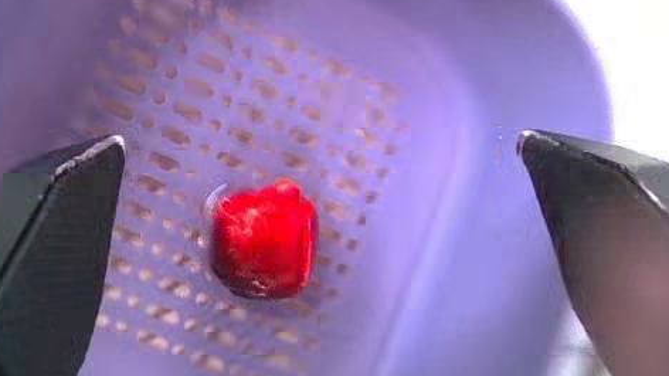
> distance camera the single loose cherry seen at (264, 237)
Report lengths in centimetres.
Estimated at 15.0 centimetres.
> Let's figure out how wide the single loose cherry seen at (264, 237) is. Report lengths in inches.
Just about 1.2 inches.
